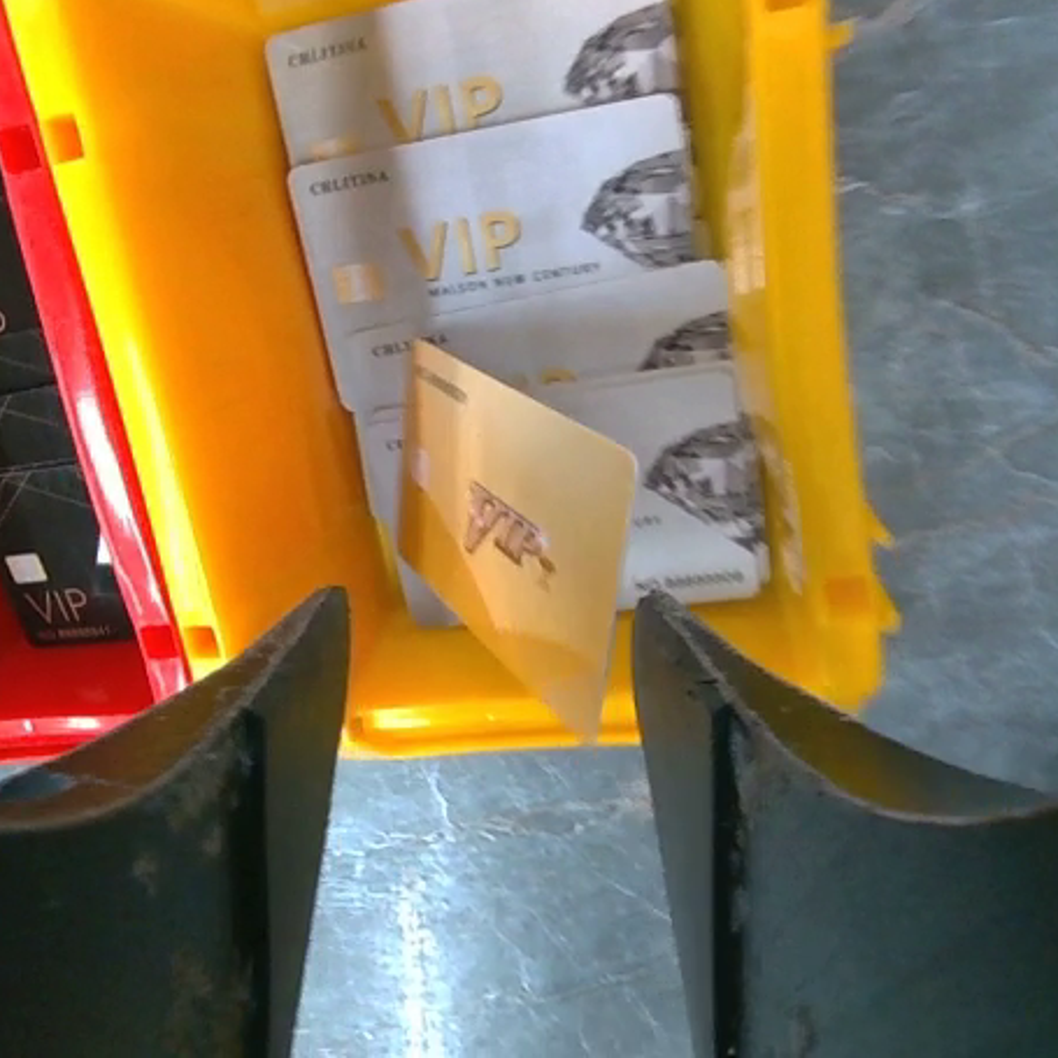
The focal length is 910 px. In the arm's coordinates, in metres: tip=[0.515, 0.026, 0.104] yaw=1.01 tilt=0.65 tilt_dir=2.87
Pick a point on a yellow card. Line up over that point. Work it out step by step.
Yellow card: pixel (517, 498)
Spot straight below the gripper: (515, 561)
Offset right in the image ~ 0.000 m
Offset up in the image ~ 0.012 m
Image right, in the arm's axes = (cos(yaw), sin(yaw)) = (cos(1.01), sin(1.01)) = (0.532, 0.847)
Image up, in the arm's axes = (-sin(yaw), cos(yaw)) = (-0.847, 0.532)
Move = offset right * image right + offset up * image up = 0.000 * (0.532, 0.847) + 0.012 * (-0.847, 0.532) = (-0.010, 0.006) m
New position = tip + move = (0.515, 0.026) + (-0.010, 0.006) = (0.505, 0.032) m
Distance to move = sqrt((-0.010)**2 + 0.006**2) = 0.012 m
Lined up to begin with (within 0.02 m)? 0.012 < 0.02, so yes
